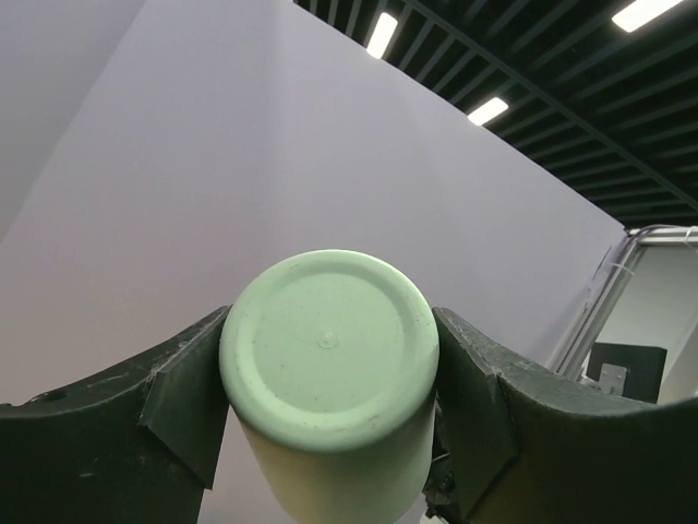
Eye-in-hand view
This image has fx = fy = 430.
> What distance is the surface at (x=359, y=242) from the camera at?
80.0cm
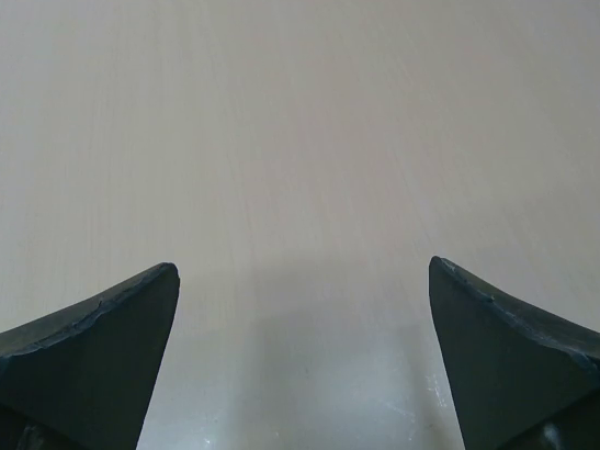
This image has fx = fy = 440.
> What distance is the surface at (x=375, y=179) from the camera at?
23.7cm
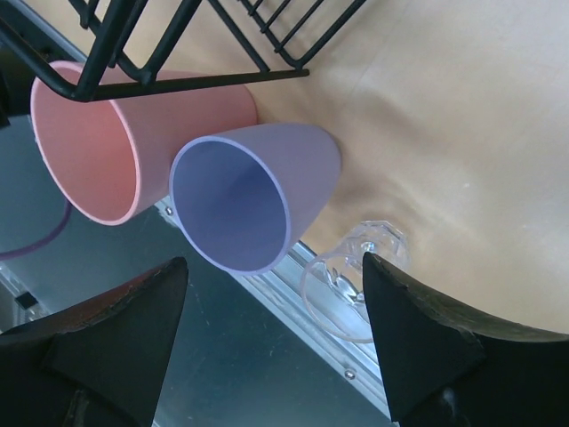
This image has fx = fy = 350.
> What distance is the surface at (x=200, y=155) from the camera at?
19.2cm
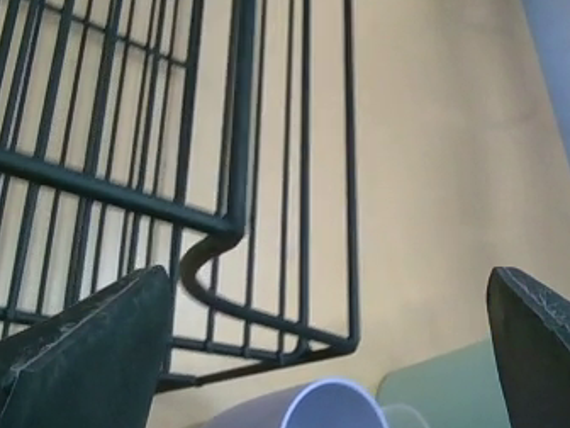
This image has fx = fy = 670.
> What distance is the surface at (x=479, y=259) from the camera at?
63.1cm
